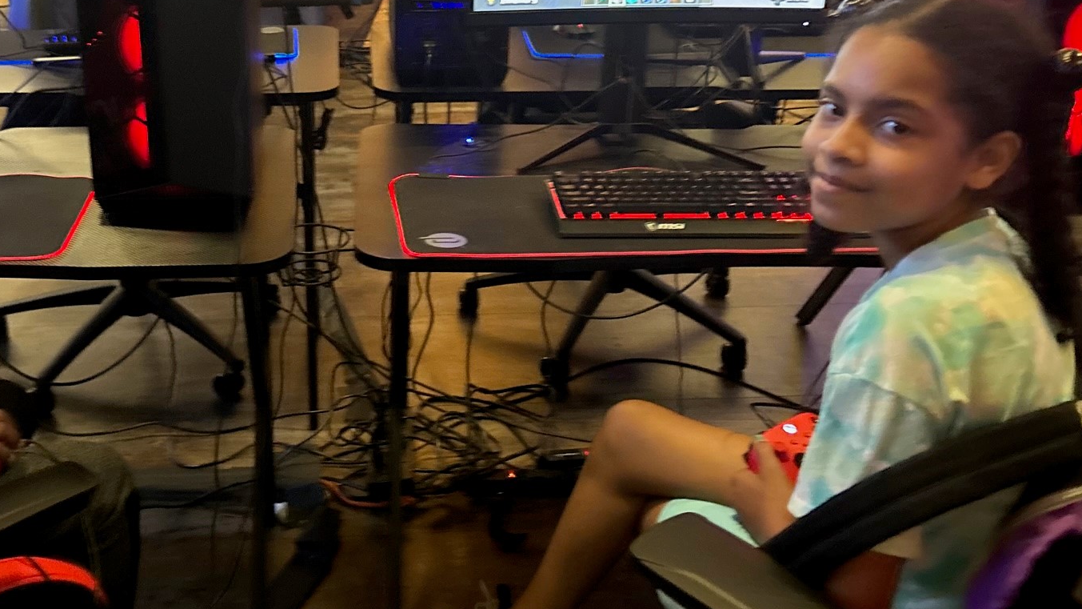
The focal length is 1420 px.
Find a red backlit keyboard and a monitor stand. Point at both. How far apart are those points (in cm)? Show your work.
Red backlit keyboard: pixel (680, 202), depth ≈ 179.3 cm
Monitor stand: pixel (631, 103), depth ≈ 210.5 cm
Offset in the image plane ≈ 15.6 cm
Depth offset = 210.5 - 179.3 = 31.2 cm
Straight-line distance = √(offset in the image plane² + depth offset²) = √(15.6² + 31.2²) = 34.9 cm
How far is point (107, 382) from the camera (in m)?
2.692
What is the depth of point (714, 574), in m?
1.212
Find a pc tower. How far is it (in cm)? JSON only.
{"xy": [167, 22], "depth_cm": 166.2}
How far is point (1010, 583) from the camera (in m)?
1.176
